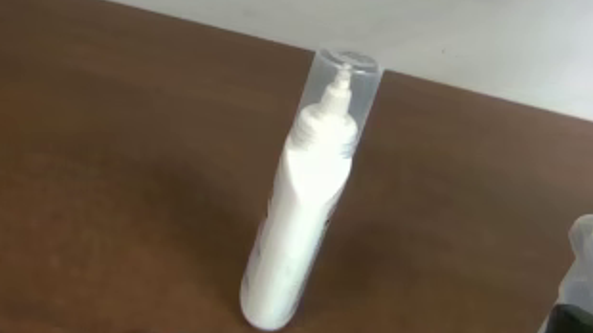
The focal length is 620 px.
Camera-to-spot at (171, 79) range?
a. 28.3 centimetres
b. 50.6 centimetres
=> b.
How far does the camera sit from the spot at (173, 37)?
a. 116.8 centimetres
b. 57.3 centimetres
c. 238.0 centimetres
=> b.
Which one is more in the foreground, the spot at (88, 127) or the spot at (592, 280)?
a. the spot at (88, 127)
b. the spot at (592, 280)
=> b.
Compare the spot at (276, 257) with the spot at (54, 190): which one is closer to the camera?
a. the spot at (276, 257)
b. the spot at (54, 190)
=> a.
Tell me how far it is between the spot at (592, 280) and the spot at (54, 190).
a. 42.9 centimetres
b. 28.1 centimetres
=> b.
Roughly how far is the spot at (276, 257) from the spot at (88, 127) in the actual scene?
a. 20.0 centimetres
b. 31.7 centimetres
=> a.
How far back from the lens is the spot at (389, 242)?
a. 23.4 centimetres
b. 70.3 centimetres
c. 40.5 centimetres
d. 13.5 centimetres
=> c.
